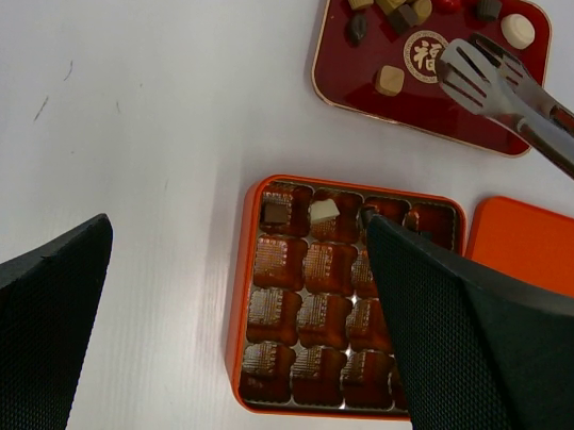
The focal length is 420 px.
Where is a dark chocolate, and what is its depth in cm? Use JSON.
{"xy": [357, 28], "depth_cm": 40.0}
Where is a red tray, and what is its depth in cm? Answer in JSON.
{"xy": [345, 68], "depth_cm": 40.4}
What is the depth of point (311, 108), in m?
0.396
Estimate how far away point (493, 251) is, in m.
0.408
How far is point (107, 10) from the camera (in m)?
0.374
